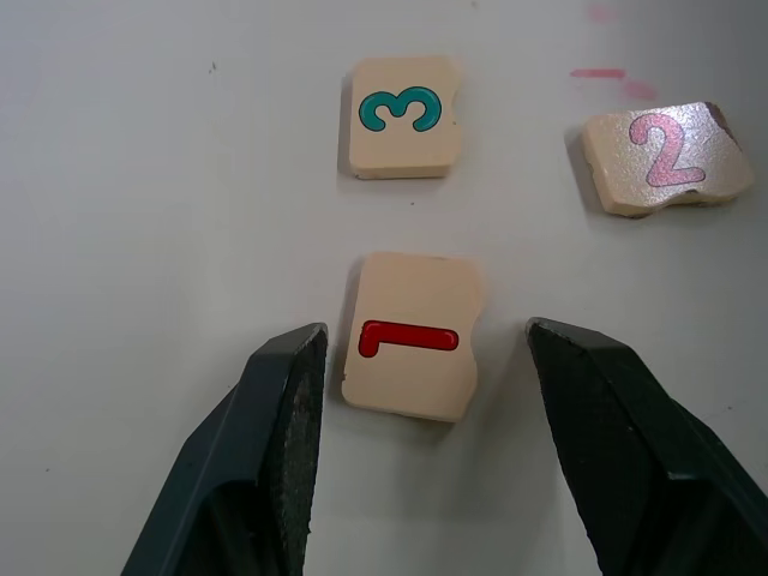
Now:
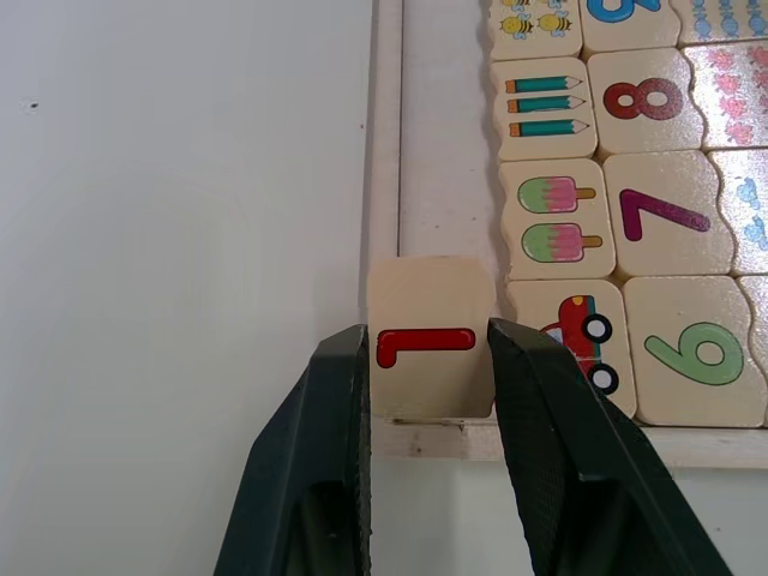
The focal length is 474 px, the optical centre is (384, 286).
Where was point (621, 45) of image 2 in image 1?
out of view
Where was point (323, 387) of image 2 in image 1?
on the gripper
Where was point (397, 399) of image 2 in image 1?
moved
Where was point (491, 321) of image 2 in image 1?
on the gripper
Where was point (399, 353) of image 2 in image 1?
moved
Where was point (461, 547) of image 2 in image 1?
out of view
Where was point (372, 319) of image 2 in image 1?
moved
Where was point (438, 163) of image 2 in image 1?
out of view
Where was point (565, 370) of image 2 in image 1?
on the gripper
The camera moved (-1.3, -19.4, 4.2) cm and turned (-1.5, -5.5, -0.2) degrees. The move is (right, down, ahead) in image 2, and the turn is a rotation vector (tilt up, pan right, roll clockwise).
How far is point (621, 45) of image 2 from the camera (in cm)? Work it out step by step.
Same point in image 1: out of view, so can't triangulate
Depth ~ 15.2 cm
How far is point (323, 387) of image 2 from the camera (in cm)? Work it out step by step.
Same point in image 1: it moves with the camera, so can't triangulate
Depth ~ 7.2 cm
